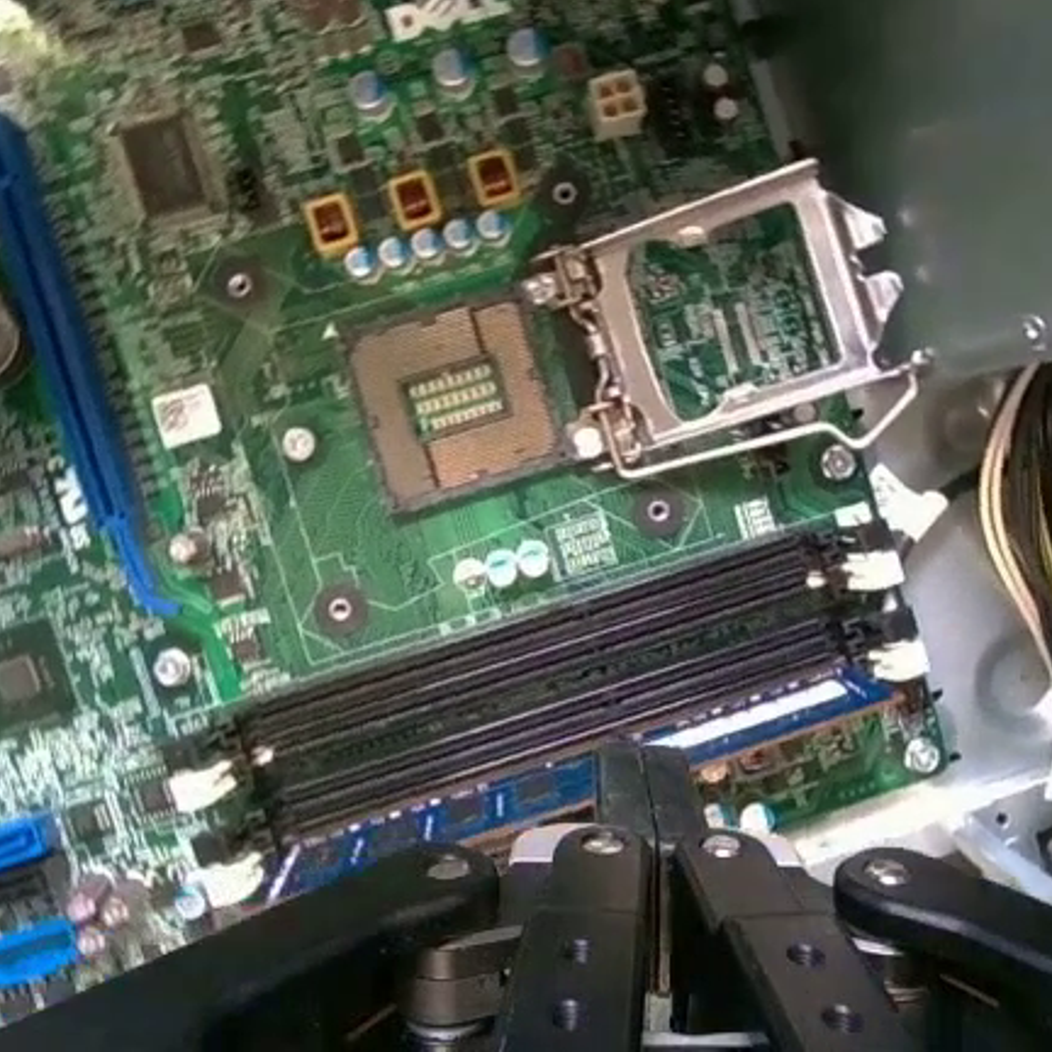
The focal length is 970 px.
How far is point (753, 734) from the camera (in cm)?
19.3
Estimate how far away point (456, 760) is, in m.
0.21
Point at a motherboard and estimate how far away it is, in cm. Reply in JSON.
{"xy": [40, 617], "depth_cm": 21.1}
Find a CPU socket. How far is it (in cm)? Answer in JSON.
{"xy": [456, 400], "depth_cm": 21.7}
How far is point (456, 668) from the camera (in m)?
0.21
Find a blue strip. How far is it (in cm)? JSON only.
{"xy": [502, 804], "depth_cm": 20.2}
